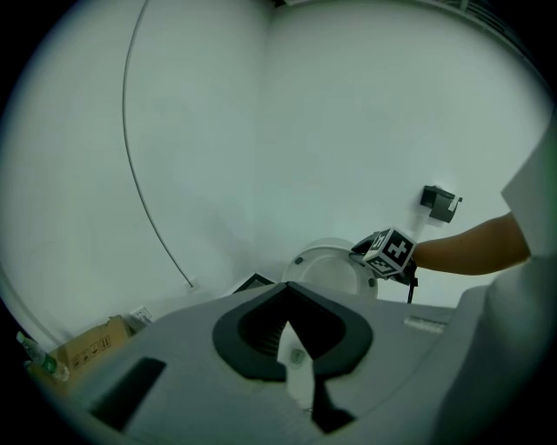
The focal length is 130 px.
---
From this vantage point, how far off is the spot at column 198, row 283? The estimated depth of the spot at column 198, row 283 from the camera is 27.6 inches.
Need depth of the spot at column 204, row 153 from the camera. Relative to the camera, the spot at column 204, row 153 sits at a depth of 21.9 inches.
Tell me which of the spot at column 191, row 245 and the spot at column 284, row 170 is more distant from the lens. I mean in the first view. Between the spot at column 191, row 245 and the spot at column 284, row 170, the greater distance from the camera belongs to the spot at column 284, row 170.
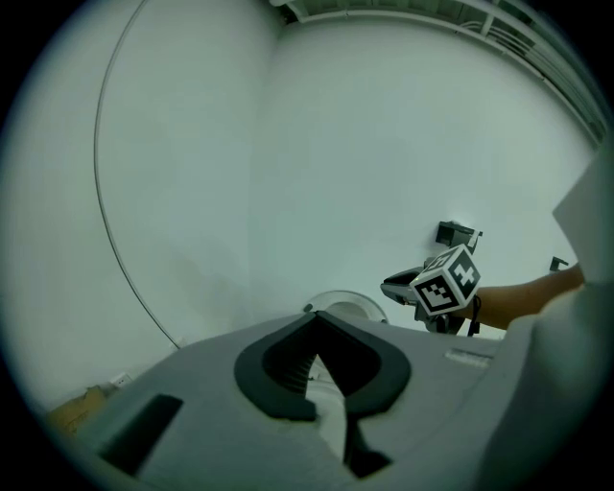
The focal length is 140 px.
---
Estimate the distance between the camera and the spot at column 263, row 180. The z-distance from the camera to the spot at column 263, row 180 is 29.8 inches.
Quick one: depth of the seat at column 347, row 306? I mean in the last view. The seat at column 347, row 306 appears at a camera distance of 17.6 inches.
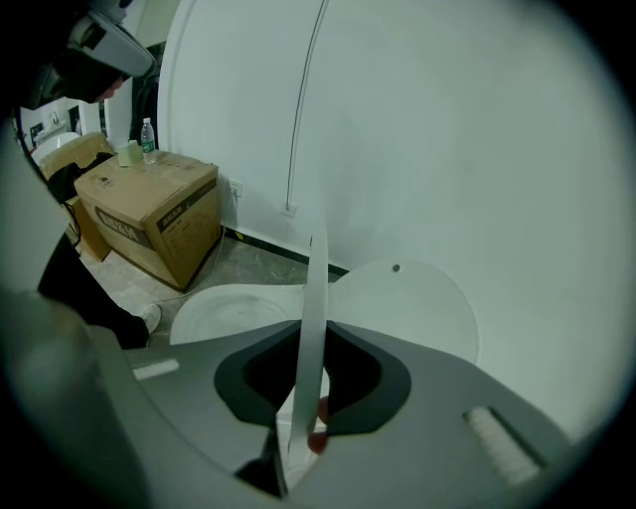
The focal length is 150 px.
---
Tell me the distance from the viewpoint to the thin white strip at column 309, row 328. The estimated depth of the thin white strip at column 309, row 328 from the camera is 3.8 inches.
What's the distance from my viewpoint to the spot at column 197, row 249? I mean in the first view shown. The scene depth at the spot at column 197, row 249 is 26.0 inches.
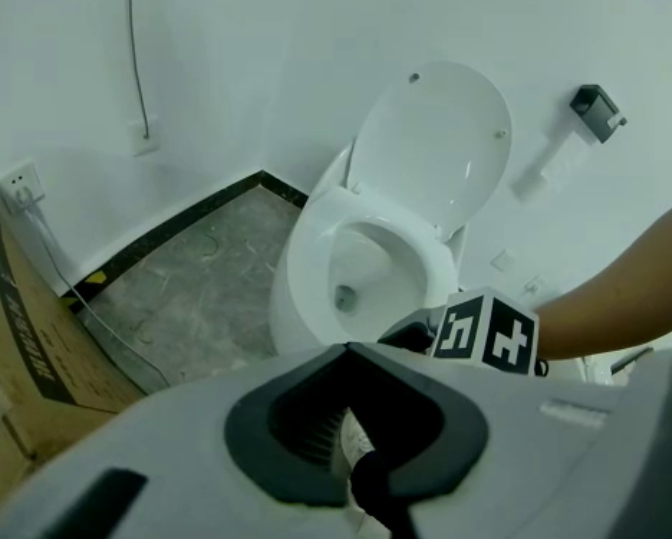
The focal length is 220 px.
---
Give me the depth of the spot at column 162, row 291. By my estimate, the spot at column 162, row 291 is 23.2 inches from the camera.
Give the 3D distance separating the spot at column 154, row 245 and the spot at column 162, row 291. distance from the spot at column 154, row 245 to the spot at column 162, row 291 is roughly 7.0 inches
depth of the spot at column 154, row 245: The camera is separated from the spot at column 154, row 245 by 24.7 inches.
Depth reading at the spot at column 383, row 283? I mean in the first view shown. The spot at column 383, row 283 is at a depth of 25.8 inches.
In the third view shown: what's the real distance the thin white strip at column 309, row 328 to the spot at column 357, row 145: distance from the thin white strip at column 309, row 328 to the spot at column 357, row 145 is roughly 28.2 inches
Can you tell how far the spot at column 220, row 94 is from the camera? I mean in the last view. Looking through the camera, the spot at column 220, row 94 is about 20.3 inches away.
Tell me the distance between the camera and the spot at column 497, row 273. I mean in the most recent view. The z-distance from the camera to the spot at column 497, row 273 is 35.7 inches.
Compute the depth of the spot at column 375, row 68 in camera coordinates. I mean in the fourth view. The spot at column 375, row 68 lies at roughly 22.2 inches from the camera.
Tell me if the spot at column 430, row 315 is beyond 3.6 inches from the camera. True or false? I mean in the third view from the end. true
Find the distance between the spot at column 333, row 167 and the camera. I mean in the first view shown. The range from the camera to the spot at column 333, row 167 is 24.8 inches.
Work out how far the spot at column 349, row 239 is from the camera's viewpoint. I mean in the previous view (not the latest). Measured from the camera, the spot at column 349, row 239 is 37.0 inches away.
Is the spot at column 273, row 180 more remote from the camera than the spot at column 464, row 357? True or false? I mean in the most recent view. true
